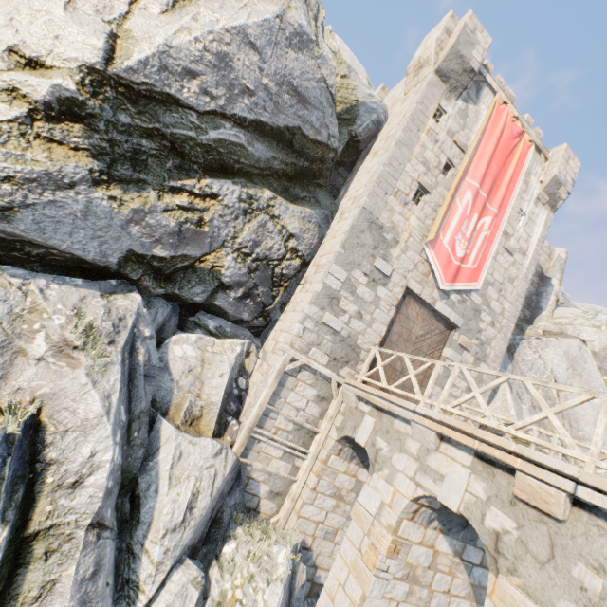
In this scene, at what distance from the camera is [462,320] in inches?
471

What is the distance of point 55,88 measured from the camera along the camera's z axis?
5.84 m

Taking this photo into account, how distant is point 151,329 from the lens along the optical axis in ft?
25.7

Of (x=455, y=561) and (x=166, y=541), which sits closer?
(x=166, y=541)

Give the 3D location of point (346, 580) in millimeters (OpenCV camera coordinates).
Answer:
(904, 5813, 6359)

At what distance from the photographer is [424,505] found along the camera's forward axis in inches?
249

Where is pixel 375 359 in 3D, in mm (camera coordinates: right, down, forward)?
(2498, 1968, 10586)

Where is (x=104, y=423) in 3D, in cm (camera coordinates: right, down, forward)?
(-370, 223, 565)

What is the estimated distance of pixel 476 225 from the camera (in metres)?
12.3

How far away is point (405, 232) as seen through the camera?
1095cm

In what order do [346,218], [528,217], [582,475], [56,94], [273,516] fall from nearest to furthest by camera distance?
[582,475] → [56,94] → [273,516] → [346,218] → [528,217]

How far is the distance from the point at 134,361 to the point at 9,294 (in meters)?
2.67

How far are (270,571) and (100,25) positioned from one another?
501 inches

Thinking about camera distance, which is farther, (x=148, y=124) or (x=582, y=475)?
(x=148, y=124)

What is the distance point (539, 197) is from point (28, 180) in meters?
18.6

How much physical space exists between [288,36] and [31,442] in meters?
12.2

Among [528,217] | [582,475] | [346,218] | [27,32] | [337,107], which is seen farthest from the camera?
[528,217]

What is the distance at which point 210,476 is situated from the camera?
7035 mm

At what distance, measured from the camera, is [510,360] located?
1537cm

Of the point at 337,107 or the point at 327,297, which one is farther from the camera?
the point at 337,107

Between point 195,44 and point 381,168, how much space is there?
21.0ft

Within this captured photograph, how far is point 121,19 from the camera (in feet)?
23.3

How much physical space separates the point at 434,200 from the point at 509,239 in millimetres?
4579
